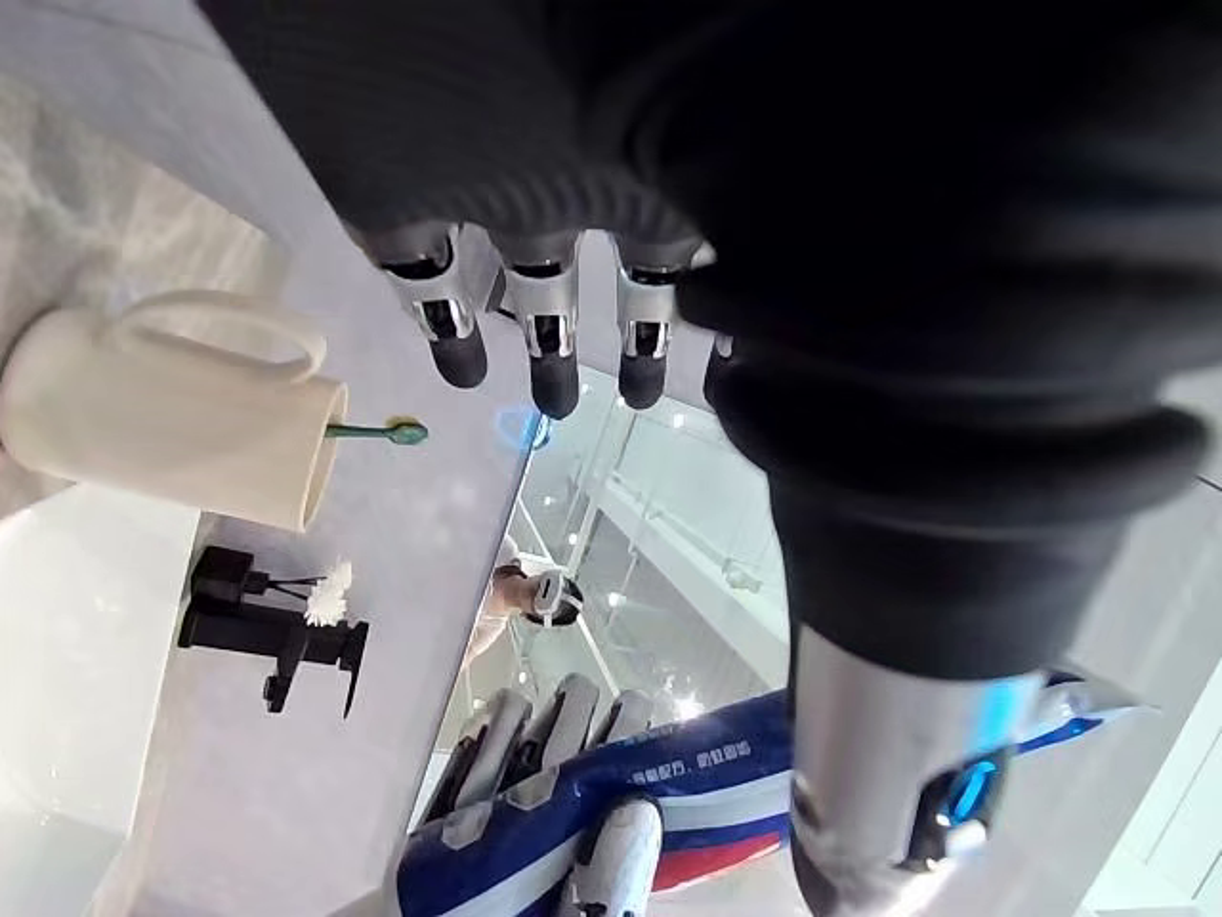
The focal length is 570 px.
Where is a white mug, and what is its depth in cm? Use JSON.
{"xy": [121, 402], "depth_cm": 23.2}
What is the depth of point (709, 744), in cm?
19.3
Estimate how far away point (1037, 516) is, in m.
0.070
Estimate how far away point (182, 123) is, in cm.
51.9
